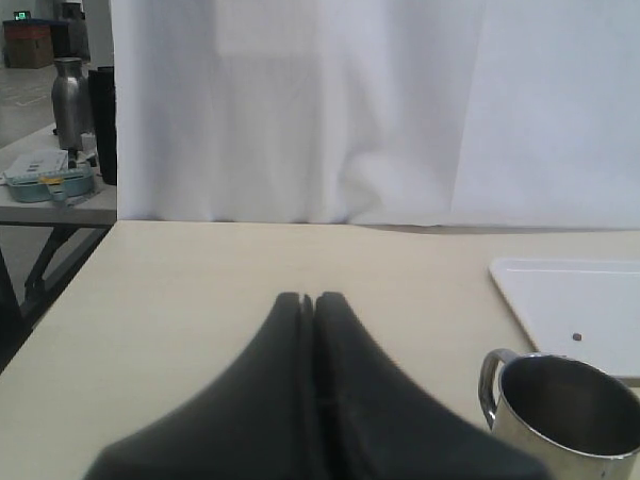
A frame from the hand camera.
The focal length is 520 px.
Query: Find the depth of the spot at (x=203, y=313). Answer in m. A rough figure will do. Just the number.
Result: 0.54
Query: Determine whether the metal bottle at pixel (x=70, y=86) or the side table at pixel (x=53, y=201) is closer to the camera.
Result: side table
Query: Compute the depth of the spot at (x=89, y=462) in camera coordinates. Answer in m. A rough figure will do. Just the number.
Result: 0.38
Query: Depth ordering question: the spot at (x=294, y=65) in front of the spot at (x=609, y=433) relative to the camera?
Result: No.
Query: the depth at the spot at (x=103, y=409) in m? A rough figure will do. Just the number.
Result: 0.42
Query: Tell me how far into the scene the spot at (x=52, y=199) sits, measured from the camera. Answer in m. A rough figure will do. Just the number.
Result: 0.82
